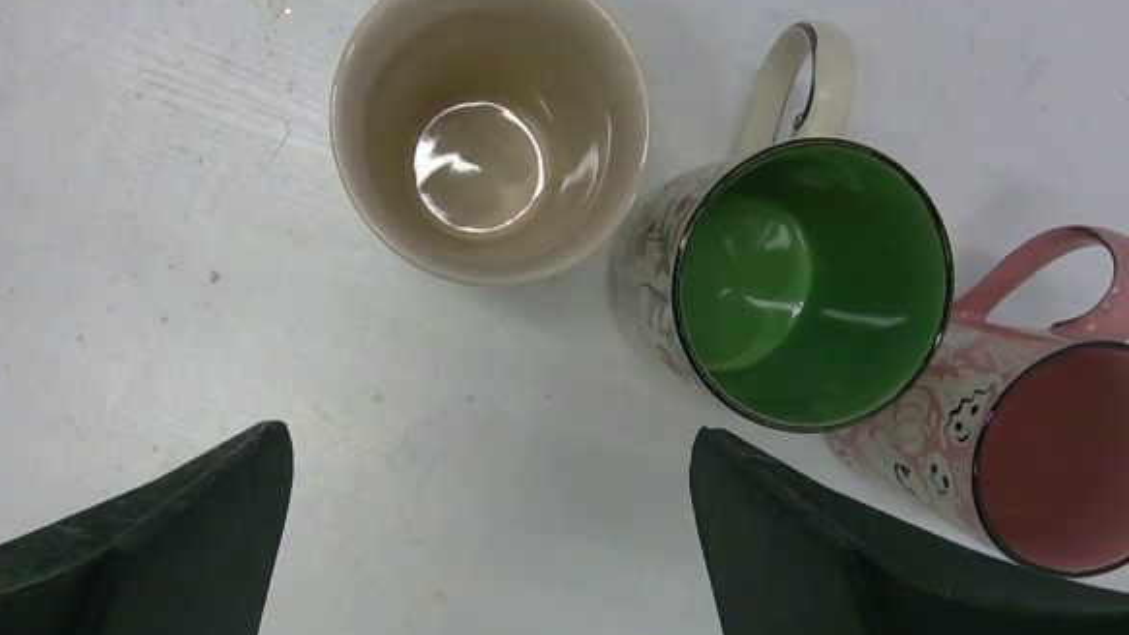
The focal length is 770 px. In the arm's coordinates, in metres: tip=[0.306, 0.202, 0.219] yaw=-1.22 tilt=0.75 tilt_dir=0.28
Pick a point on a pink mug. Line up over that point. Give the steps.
Pink mug: at (1006, 440)
Where the gripper would land: (467, 332)
Error right in the picture: about 0.197 m
Error up in the picture: about -0.030 m
Picture right, in the arm's axes = (cos(yaw), sin(yaw)) = (cos(-1.22), sin(-1.22)) = (0.344, -0.939)
Picture up, in the arm's axes = (-sin(yaw), cos(yaw)) = (0.939, 0.344)
Move = error right * picture right + error up * picture up = 0.197 * (0.344, -0.939) + (-0.030) * (0.939, 0.344) = (0.040, -0.195) m
Goal = tip + move = (0.306, 0.202) + (0.040, -0.195) = (0.346, 0.007) m
Length of the move = sqrt(0.040^2 + (-0.195)^2) = 0.199 m
Already lined up (within 0.02 m)? 0.199 >= 0.02, so no
